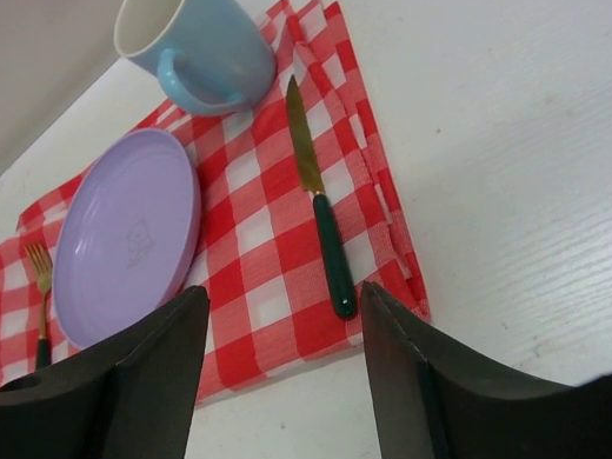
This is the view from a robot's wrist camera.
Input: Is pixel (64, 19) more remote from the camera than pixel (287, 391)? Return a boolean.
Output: true
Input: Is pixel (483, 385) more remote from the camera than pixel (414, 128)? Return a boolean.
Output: false
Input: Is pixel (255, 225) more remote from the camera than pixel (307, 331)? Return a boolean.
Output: true
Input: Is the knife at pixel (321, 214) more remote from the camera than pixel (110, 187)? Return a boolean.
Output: false
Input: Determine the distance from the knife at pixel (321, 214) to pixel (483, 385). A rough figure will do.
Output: Measured in 3D, the distance from the knife at pixel (321, 214) to pixel (483, 385) is 222 mm.
